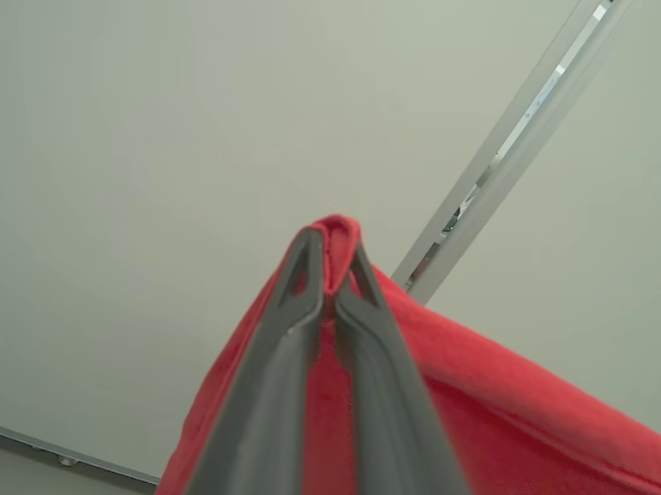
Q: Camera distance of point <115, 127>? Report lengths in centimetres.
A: About 56.7 cm
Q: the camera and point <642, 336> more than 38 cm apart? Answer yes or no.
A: Yes
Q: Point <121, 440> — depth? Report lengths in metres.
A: About 0.833 m
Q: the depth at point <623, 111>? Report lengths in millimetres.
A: About 647 mm
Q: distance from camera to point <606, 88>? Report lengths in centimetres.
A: About 62.7 cm
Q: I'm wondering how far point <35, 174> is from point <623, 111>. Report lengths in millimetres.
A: About 900 mm
